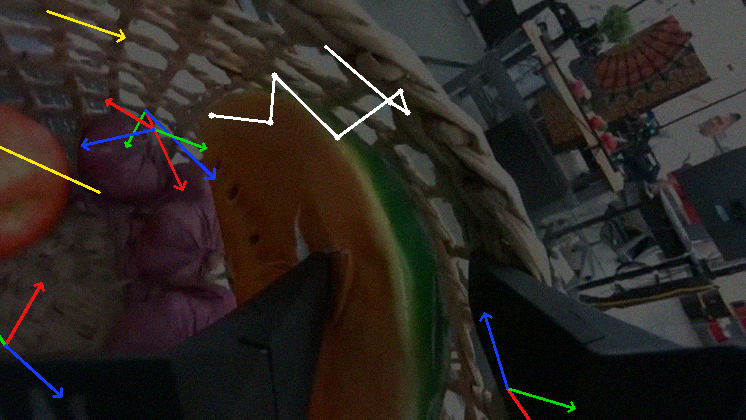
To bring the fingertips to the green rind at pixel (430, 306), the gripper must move 0.2 in to the right, 0.2 in down and 0.4 in back.
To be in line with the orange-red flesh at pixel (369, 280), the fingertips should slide 0.4 in to the left.
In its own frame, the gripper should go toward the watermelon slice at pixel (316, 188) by 1.0 in to the left and 1.0 in up.
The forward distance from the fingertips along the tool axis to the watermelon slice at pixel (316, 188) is 0.2 in.
